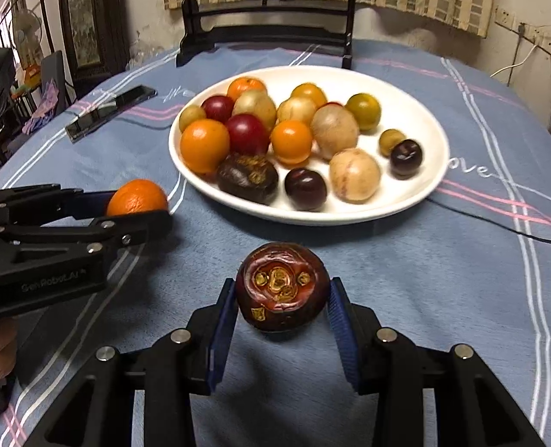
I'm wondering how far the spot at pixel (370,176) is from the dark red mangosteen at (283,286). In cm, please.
About 10.4cm.

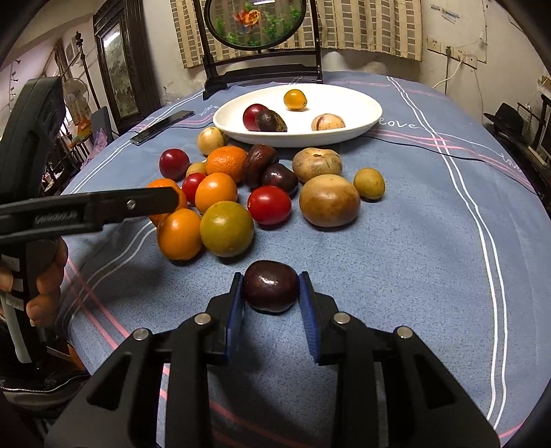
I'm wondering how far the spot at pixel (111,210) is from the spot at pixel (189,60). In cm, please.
About 150.0cm.

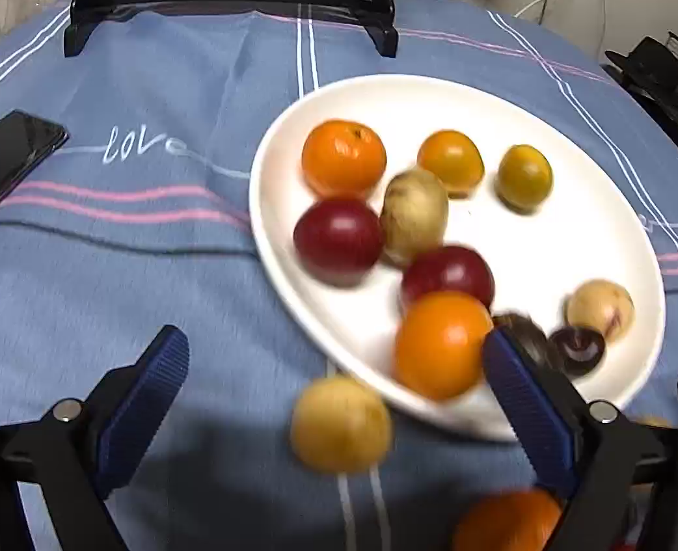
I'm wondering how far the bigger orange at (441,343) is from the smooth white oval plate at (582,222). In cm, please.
About 19.1cm.

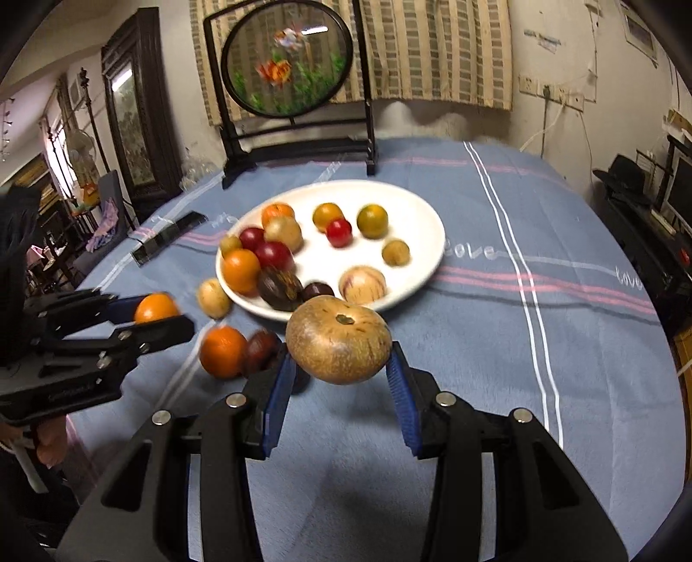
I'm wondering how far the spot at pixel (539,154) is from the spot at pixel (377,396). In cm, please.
About 120.4cm.

